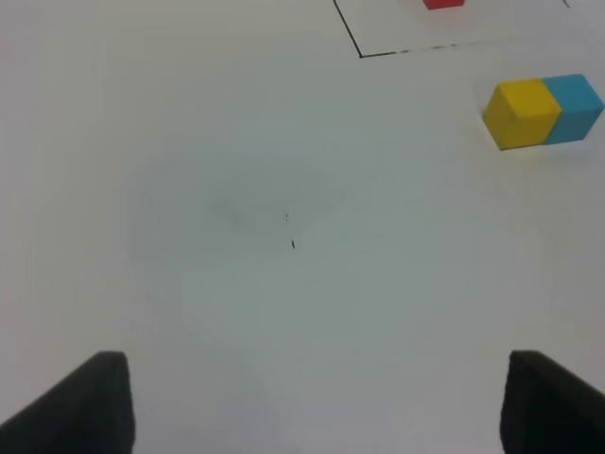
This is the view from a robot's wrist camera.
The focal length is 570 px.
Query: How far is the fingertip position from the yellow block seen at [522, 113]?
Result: 37.7 centimeters
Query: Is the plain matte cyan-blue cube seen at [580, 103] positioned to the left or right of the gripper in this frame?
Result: right
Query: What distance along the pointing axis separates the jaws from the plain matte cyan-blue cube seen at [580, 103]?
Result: 35.2 centimeters
